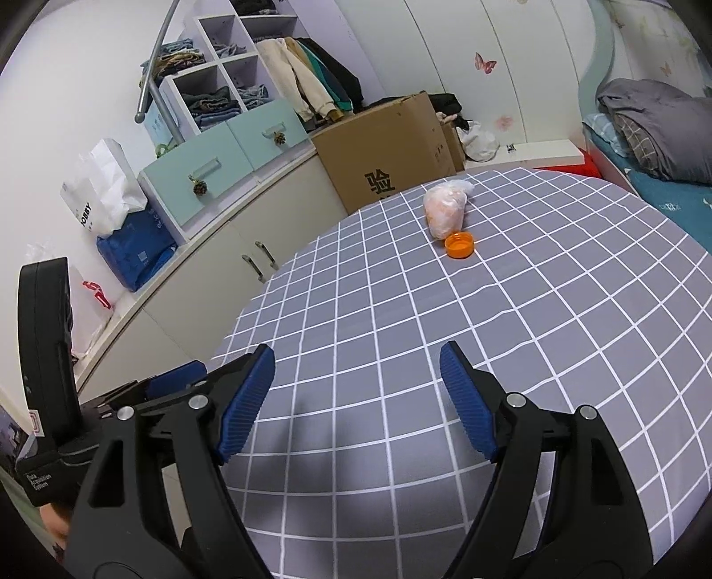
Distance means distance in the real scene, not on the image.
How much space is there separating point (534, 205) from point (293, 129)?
1107 millimetres

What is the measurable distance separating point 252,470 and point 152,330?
2.031 feet

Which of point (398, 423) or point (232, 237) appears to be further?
point (232, 237)

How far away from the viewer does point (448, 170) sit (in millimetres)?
1044

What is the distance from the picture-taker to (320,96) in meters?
1.04

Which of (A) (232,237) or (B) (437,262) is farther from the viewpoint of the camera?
(A) (232,237)

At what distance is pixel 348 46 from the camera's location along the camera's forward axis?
1.15 metres

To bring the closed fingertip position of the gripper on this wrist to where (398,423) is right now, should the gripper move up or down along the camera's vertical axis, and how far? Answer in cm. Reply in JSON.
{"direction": "down", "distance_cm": 5.9}

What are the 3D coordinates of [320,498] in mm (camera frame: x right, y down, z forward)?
(-24, 141, 131)

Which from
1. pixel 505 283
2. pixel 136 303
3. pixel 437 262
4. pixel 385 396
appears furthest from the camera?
pixel 136 303

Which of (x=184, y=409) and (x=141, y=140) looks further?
(x=141, y=140)

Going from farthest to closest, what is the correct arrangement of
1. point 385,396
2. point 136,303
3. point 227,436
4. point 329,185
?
point 329,185 > point 136,303 > point 385,396 > point 227,436

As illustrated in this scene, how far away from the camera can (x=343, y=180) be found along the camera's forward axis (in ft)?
3.62

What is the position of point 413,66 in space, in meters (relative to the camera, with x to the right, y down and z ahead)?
(0.311, -1.163, 1.167)

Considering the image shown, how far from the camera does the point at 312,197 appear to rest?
1.07 m

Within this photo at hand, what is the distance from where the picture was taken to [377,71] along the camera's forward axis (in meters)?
1.26

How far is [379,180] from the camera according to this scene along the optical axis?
3.388 feet

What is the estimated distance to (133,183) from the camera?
61.2 centimetres

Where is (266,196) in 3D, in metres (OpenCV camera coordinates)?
(-0.316, -0.279, 0.891)

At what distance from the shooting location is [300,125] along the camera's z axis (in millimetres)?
1101

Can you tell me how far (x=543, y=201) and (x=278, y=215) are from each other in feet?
2.78

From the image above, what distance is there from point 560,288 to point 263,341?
0.30 m

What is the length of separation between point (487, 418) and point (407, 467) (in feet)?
0.31

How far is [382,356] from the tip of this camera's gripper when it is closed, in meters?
0.09

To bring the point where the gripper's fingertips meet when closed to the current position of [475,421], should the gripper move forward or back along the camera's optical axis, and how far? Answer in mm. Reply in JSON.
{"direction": "back", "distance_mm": 56}

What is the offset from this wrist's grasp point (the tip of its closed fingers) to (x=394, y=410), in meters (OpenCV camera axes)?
(0.023, 0.054, 0.037)

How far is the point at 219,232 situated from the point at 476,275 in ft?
2.46
